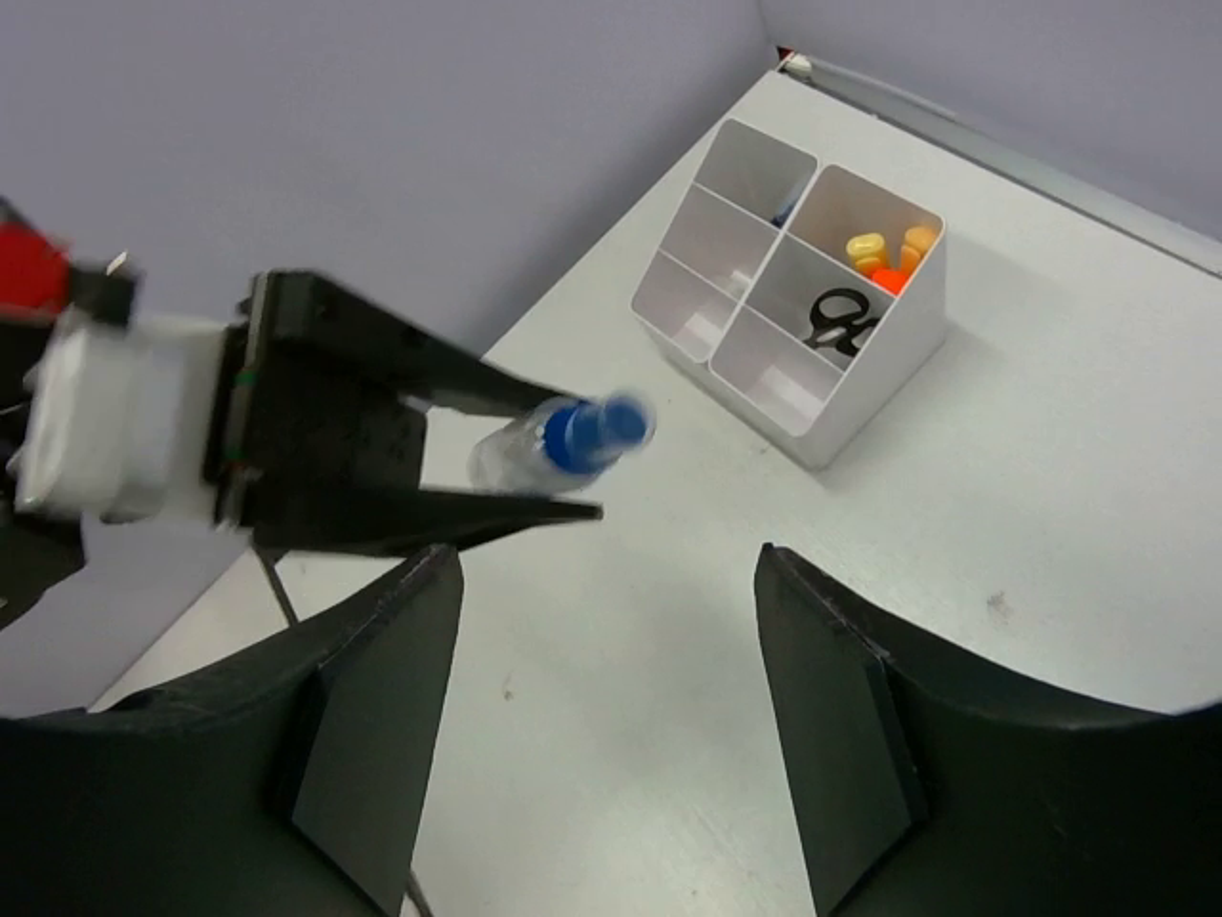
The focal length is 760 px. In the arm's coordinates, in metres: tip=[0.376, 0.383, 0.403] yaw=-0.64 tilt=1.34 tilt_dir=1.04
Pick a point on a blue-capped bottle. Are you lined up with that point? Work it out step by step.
Blue-capped bottle: at (554, 449)
Where the gripper would land if lowered vertically: (861, 743)
Gap right in the picture ~ -0.044 m
Gap up in the picture ~ 0.061 m
Picture right, in the arm's axes = (cos(yaw), sin(yaw)) = (cos(-0.64), sin(-0.64)) = (0.802, -0.597)
Picture up, in the arm's axes = (-sin(yaw), cos(yaw)) = (0.597, 0.802)
Move = gap right * picture right + gap up * picture up = -0.044 * (0.802, -0.597) + 0.061 * (0.597, 0.802) = (0.001, 0.075) m
New position = tip + move = (0.376, 0.383) + (0.001, 0.075) = (0.377, 0.458) m
Length of the move = sqrt(0.001**2 + 0.075**2) = 0.075 m
Lined up (within 0.02 m)? 0.075 >= 0.02, so no
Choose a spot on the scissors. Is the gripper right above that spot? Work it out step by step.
Scissors: at (837, 314)
Where the gripper would land if lowered vertically: (861, 743)
Gap right in the picture ~ 0.032 m (measured parallel to the ground, though from here the point appears left of the landing spot)
Gap up in the picture ~ 0.268 m
Picture right, in the arm's axes = (cos(yaw), sin(yaw)) = (cos(-0.64), sin(-0.64)) = (0.802, -0.597)
Picture up, in the arm's axes = (-sin(yaw), cos(yaw)) = (0.597, 0.802)
Move = gap right * picture right + gap up * picture up = 0.032 * (0.802, -0.597) + 0.268 * (0.597, 0.802) = (0.186, 0.196) m
New position = tip + move = (0.376, 0.383) + (0.186, 0.196) = (0.562, 0.579) m
Length of the move = sqrt(0.186**2 + 0.196**2) = 0.270 m
Lined up (within 0.02 m)? 0.270 >= 0.02, so no
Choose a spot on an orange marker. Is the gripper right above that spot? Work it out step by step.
Orange marker: at (867, 249)
Where the gripper would land if lowered vertically: (861, 743)
Gap right in the picture ~ 0.059 m
Gap up in the picture ~ 0.276 m
Picture right, in the arm's axes = (cos(yaw), sin(yaw)) = (cos(-0.64), sin(-0.64)) = (0.802, -0.597)
Picture up, in the arm's axes = (-sin(yaw), cos(yaw)) = (0.597, 0.802)
Move = gap right * picture right + gap up * picture up = 0.059 * (0.802, -0.597) + 0.276 * (0.597, 0.802) = (0.212, 0.186) m
New position = tip + move = (0.376, 0.383) + (0.212, 0.186) = (0.588, 0.569) m
Length of the move = sqrt(0.212**2 + 0.186**2) = 0.282 m
Lined up (within 0.02 m)? 0.282 >= 0.02, so no
